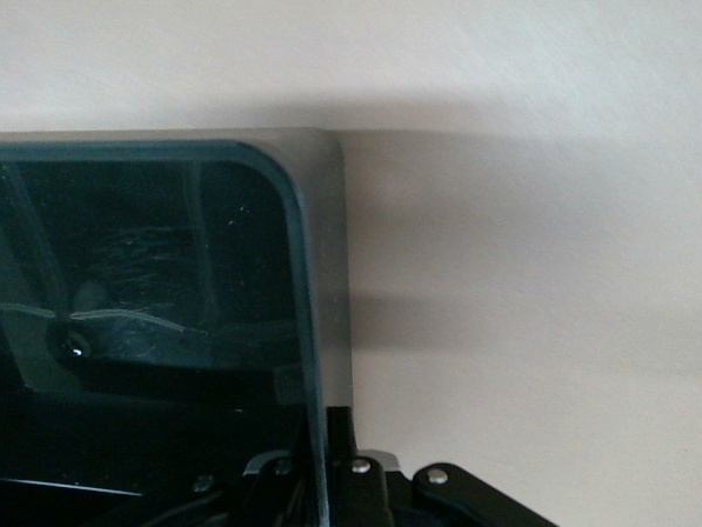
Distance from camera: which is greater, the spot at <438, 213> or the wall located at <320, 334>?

The more distant is the spot at <438, 213>.

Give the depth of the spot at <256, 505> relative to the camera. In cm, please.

It's 9.8 centimetres away.

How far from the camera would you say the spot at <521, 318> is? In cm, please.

Estimated at 22.6 centimetres.

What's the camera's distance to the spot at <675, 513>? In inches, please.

Maybe 9.6 inches.

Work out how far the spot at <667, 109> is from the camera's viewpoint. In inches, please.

7.3 inches or so.

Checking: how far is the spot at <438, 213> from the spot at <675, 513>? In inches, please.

Roughly 8.4 inches in a straight line.

